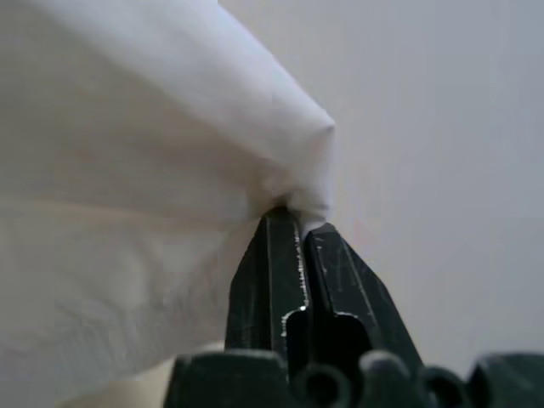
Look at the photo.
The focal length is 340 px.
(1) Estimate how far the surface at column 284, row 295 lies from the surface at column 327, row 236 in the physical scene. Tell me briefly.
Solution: 0.7 inches or so.
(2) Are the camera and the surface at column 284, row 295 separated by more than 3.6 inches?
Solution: No.
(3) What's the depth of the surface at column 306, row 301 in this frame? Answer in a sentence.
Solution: Its depth is about 2.4 inches.
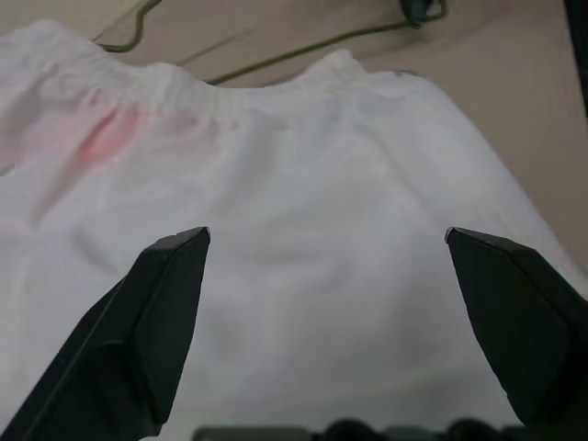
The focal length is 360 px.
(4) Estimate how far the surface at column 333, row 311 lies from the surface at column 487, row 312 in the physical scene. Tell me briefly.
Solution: 3.5 inches or so.
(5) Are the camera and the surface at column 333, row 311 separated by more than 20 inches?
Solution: No.
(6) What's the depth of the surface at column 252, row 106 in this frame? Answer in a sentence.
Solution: Its depth is about 10.6 inches.
